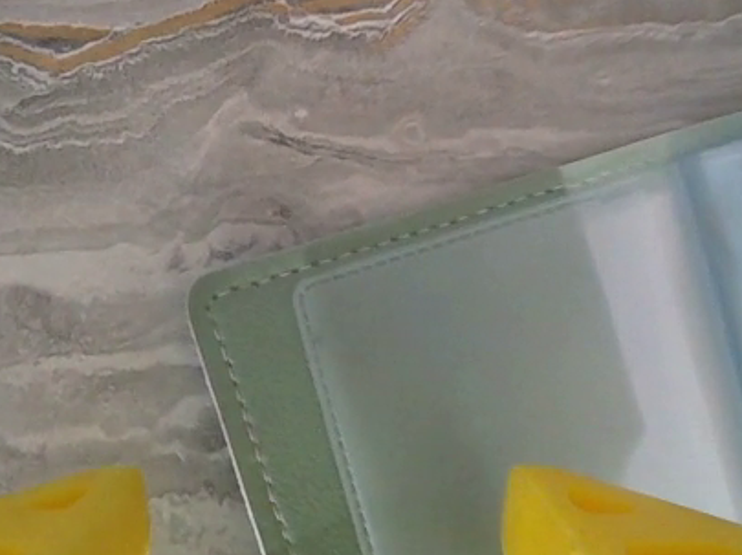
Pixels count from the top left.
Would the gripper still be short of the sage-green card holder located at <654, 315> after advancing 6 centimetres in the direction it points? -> nope
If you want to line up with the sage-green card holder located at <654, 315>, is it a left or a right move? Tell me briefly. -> Right!
